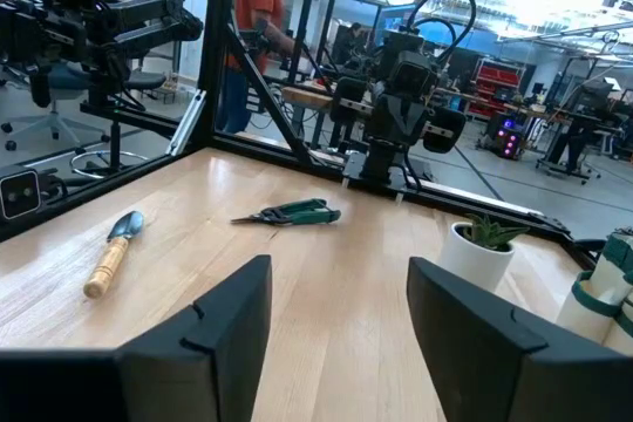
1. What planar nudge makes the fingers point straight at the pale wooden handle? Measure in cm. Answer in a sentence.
Go 18.5 cm left and 11.3 cm down.
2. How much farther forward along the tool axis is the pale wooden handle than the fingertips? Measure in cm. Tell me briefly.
The pale wooden handle: 17.0 cm.
